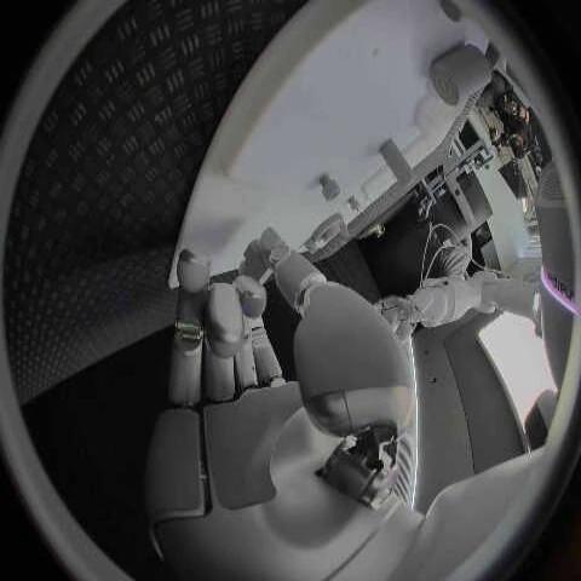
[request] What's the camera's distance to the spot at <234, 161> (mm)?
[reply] 60
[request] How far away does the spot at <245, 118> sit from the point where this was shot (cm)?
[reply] 5.0
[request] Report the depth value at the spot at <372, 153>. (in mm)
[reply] 118
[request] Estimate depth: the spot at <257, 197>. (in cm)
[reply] 10.8
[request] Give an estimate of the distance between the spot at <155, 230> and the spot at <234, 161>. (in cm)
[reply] 6.4
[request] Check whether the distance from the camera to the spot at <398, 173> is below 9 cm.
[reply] nope
